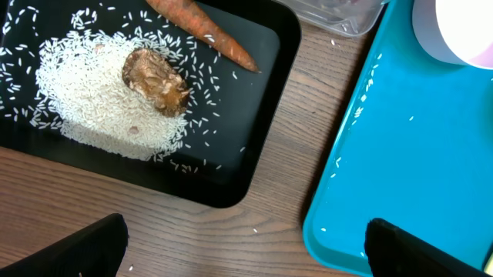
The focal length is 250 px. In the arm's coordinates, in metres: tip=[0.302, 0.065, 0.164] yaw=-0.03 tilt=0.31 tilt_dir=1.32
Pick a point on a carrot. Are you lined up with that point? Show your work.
Carrot: at (183, 12)
Going straight down, the gripper lands at: (234, 147)
Offset right in the picture ≈ -0.046 m
Offset up in the picture ≈ 0.123 m
Picture right, in the arm's axes = (cos(yaw), sin(yaw)) = (cos(-0.03), sin(-0.03)) = (1.000, -0.030)
Picture up, in the arm's axes = (-sin(yaw), cos(yaw)) = (0.030, 1.000)
Move = offset right × picture right + offset up × picture up = -0.046 × (1.000, -0.030) + 0.123 × (0.030, 1.000) = (-0.042, 0.124) m
Goal = tip + move = (0.302, 0.065) + (-0.042, 0.124) = (0.260, 0.189) m
Distance to move = √((-0.042)² + 0.124²) = 0.131 m
Lined up (within 0.02 m)? 0.131 ≥ 0.02, so no
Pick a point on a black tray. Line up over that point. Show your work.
Black tray: at (259, 21)
Going straight down, the gripper lands at: (234, 147)
Offset right in the picture ≈ 0.022 m
Offset up in the picture ≈ 0.123 m
Picture right, in the arm's axes = (cos(yaw), sin(yaw)) = (cos(-0.03), sin(-0.03)) = (1.000, -0.030)
Picture up, in the arm's axes = (-sin(yaw), cos(yaw)) = (0.030, 1.000)
Move = offset right × picture right + offset up × picture up = 0.022 × (1.000, -0.030) + 0.123 × (0.030, 1.000) = (0.026, 0.122) m
Goal = tip + move = (0.302, 0.065) + (0.026, 0.122) = (0.328, 0.187) m
Distance to move = √(0.026² + 0.122²) = 0.125 m
Lined up before the move (within 0.02 m)? 0.125 ≥ 0.02, so no
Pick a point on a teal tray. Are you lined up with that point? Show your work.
Teal tray: at (408, 175)
Going straight down, the gripper lands at: (234, 147)
Offset right in the picture ≈ 0.197 m
Offset up in the picture ≈ -0.033 m
Picture right, in the arm's axes = (cos(yaw), sin(yaw)) = (cos(-0.03), sin(-0.03)) = (1.000, -0.030)
Picture up, in the arm's axes = (-sin(yaw), cos(yaw)) = (0.030, 1.000)
Move = offset right × picture right + offset up × picture up = 0.197 × (1.000, -0.030) + (-0.033) × (0.030, 1.000) = (0.196, -0.039) m
Goal = tip + move = (0.302, 0.065) + (0.196, -0.039) = (0.498, 0.026) m
Distance to move = √(0.196² + (-0.039)²) = 0.200 m
Lined up (within 0.02 m)? 0.200 ≥ 0.02, so no
